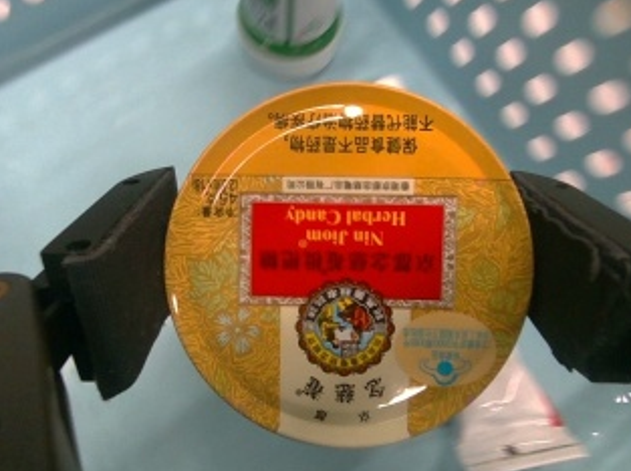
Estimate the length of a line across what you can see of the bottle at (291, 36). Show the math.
Physical size ≈ 3.6 cm
Edge pixels: (240, 36), (337, 36)
Size in pixels = 337 − 240 = 97 px
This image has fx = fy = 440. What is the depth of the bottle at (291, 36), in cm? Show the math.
Depth = focal length × physical size / size in pixels = 440 × 3.6 / 97 = 16.3 cm
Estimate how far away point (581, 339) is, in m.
0.074
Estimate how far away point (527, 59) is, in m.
0.134
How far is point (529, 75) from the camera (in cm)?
13.7
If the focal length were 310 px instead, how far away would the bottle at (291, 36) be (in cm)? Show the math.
Depth = focal length × physical size / size in pixels = 310 × 3.6 / 97 = 11.5 cm
